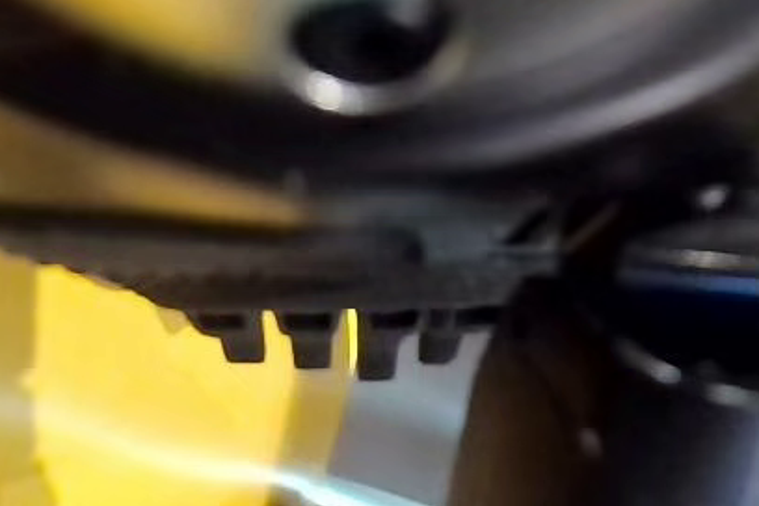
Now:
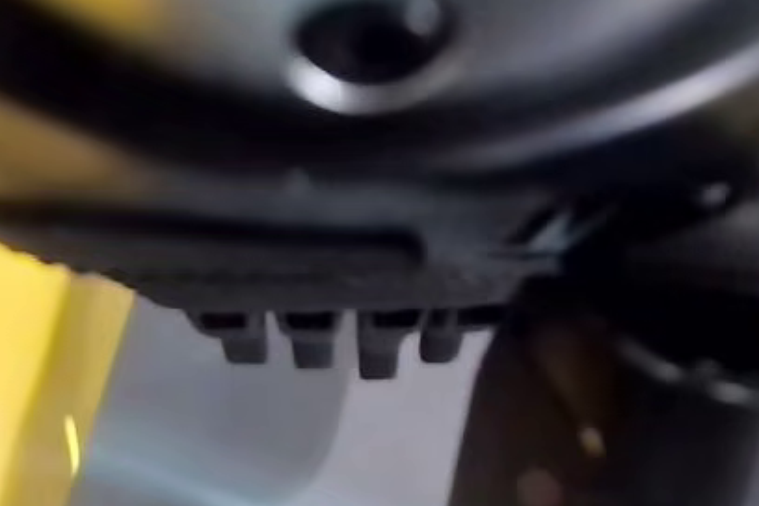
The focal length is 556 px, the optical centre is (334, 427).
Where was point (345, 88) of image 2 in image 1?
moved
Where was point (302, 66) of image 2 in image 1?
moved
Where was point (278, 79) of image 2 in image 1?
moved
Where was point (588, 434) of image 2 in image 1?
on the gripper
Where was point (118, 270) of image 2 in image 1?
on the gripper
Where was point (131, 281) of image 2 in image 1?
on the gripper
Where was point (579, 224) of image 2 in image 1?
on the gripper
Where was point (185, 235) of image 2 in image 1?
on the gripper
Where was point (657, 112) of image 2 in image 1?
moved
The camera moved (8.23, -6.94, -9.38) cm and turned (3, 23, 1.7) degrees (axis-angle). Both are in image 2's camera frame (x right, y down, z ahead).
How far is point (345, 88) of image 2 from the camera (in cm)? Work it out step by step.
Match in image 1: it moved, so can't triangulate
Depth by eye ≈ 4.4 cm
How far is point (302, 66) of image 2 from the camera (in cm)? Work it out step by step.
Match in image 1: it moved, so can't triangulate
Depth by eye ≈ 4.3 cm
